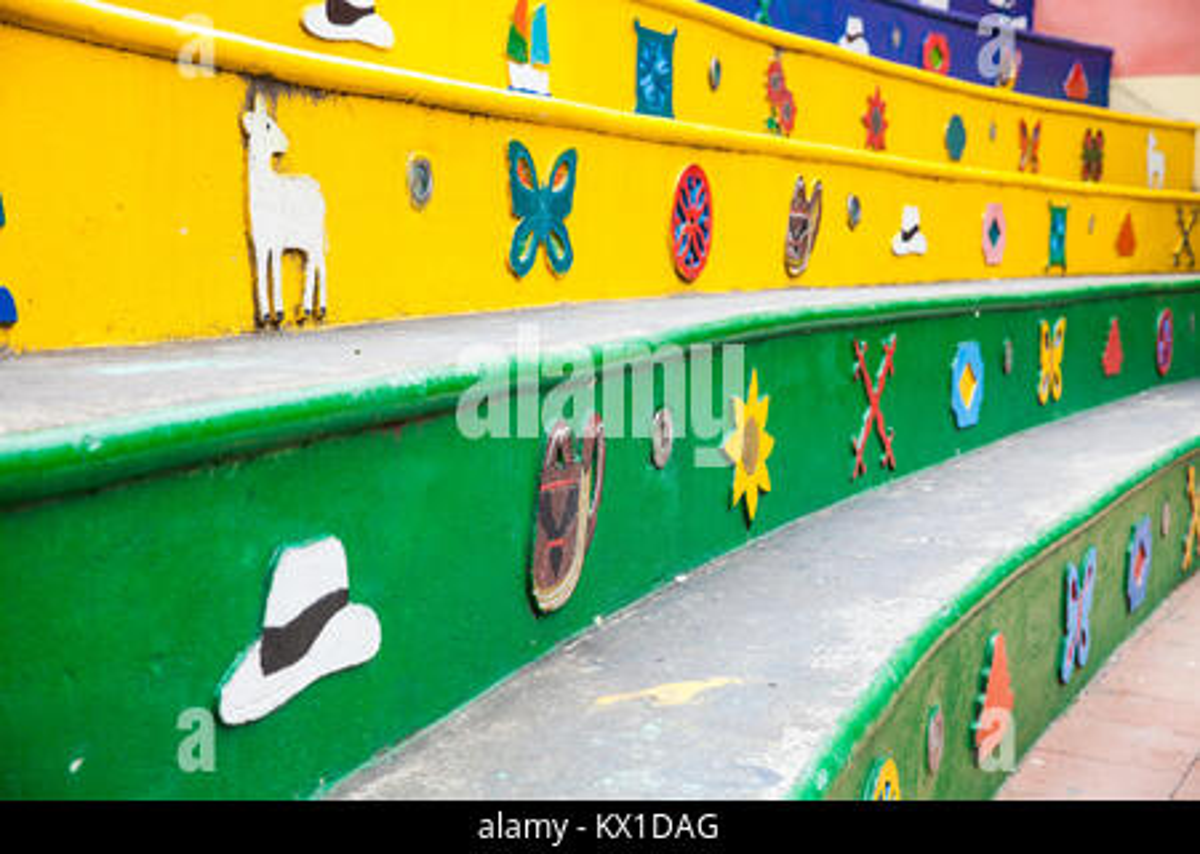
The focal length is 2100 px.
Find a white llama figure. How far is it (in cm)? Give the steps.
Location: (281, 214)
Opposite edges: (260, 94), (305, 313)
Size in pixels = √((305 - 260)² + (313 - 94)²) = 224 px
True size ≈ 30.7 cm
Depth = focal length · true size / size in pixels = 2100 · 30.7 / 224 = 287.8 cm
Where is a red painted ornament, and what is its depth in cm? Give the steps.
Location: (873, 406)
Opposite edges: (865, 473), (886, 340)
Size in pixels = √((886 - 865)² + (473 - 340)²) = 135 px
True size ≈ 25.3 cm
Depth = focal length · true size / size in pixels = 2100 · 25.3 / 135 = 393.6 cm
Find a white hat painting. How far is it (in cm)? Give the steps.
Location: (300, 633)
Opposite edges: (236, 724), (345, 551)
Size in pixels = √((345 - 236)² + (724 - 551)²) = 204 px
True size ≈ 23.2 cm
Depth = focal length · true size / size in pixels = 2100 · 23.2 / 204 = 238.8 cm
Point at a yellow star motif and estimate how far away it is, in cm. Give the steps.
Location: (750, 449)
Opposite edges: (750, 519), (753, 372)
Size in pixels = √((753 - 750)² + (519 - 372)²) = 147 px
True size ≈ 23.9 cm
Depth = focal length · true size / size in pixels = 2100 · 23.9 / 147 = 341.4 cm
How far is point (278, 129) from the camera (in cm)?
290.2
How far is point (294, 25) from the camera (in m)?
3.23
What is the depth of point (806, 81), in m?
5.07
